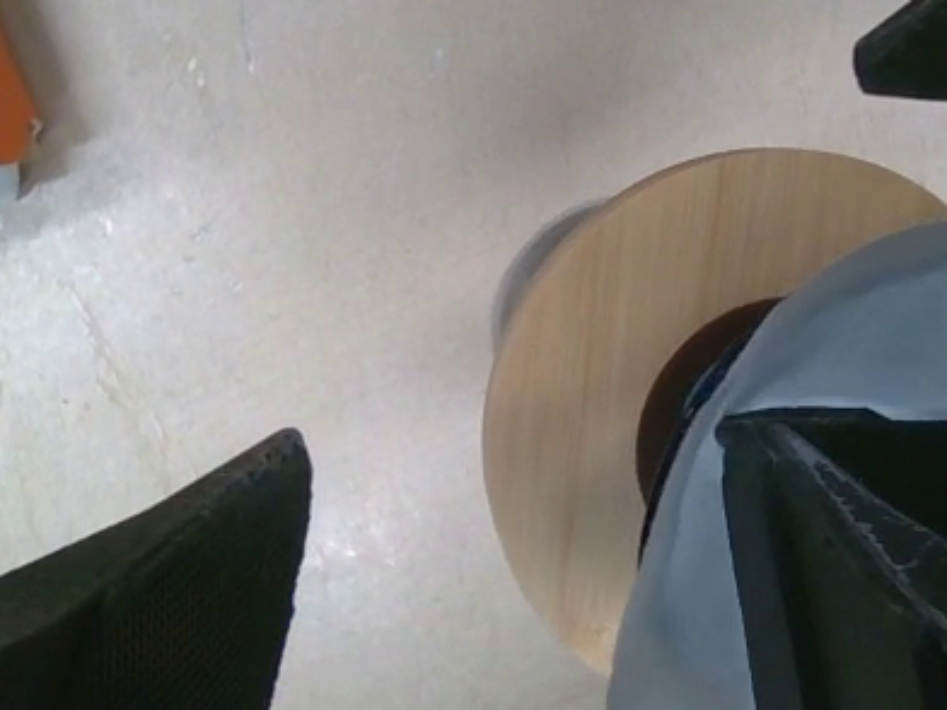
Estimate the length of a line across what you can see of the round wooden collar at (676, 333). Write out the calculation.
True size: about 10.0 cm
Edge pixels: (507, 556), (814, 153)
Size in pixels = sqrt((814 - 507)^2 + (556 - 153)^2) = 507 px
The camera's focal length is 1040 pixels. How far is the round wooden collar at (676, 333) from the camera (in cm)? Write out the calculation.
Distance from the camera = focal length * true size / size in pixels = 1040 * 10.0 / 507 = 20.5 cm
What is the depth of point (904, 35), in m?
0.20
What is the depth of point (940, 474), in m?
0.13
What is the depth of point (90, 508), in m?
0.32
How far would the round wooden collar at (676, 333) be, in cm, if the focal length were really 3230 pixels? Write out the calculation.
Distance from the camera = focal length * true size / size in pixels = 3230 * 10.0 / 507 = 63.7 cm
